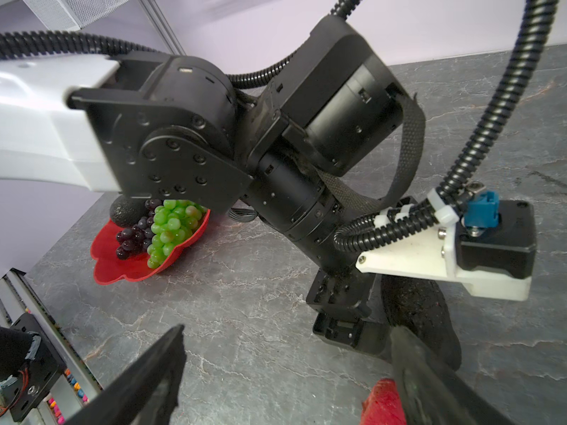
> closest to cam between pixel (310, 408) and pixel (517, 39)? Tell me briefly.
Pixel (517, 39), it seems.
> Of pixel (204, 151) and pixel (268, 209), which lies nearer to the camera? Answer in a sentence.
That's pixel (204, 151).
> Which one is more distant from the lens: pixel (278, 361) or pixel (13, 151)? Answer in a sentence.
Pixel (278, 361) is deeper.
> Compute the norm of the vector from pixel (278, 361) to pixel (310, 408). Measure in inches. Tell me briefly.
Roughly 2.0 inches.
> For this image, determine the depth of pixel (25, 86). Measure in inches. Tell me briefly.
4.2 inches, roughly.
